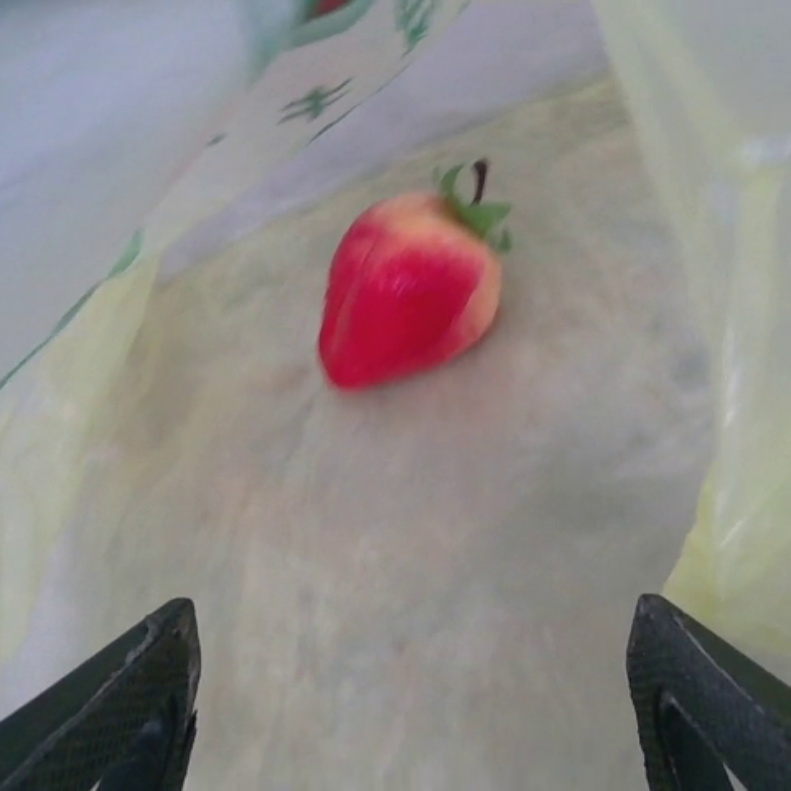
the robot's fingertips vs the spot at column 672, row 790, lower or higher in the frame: higher
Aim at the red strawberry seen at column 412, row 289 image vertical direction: up
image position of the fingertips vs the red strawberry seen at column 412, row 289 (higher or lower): lower
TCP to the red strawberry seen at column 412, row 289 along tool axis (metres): 0.129
